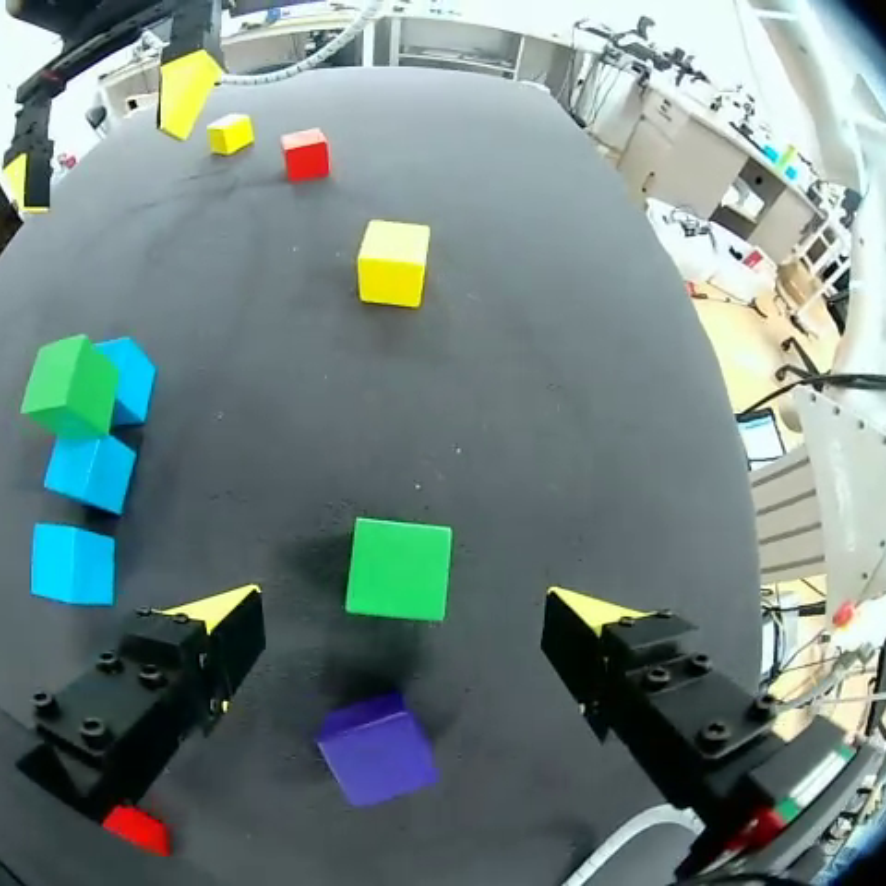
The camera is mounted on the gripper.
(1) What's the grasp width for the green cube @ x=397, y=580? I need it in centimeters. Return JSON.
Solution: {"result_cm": 2.9}
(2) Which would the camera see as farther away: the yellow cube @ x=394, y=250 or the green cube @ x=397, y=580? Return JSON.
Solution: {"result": "yellow cube"}
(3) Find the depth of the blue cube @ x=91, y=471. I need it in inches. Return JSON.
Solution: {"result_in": 4.7}
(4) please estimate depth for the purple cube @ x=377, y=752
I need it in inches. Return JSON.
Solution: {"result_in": 3.7}
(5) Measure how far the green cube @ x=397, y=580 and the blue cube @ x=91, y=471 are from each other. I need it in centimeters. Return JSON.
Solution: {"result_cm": 12.7}
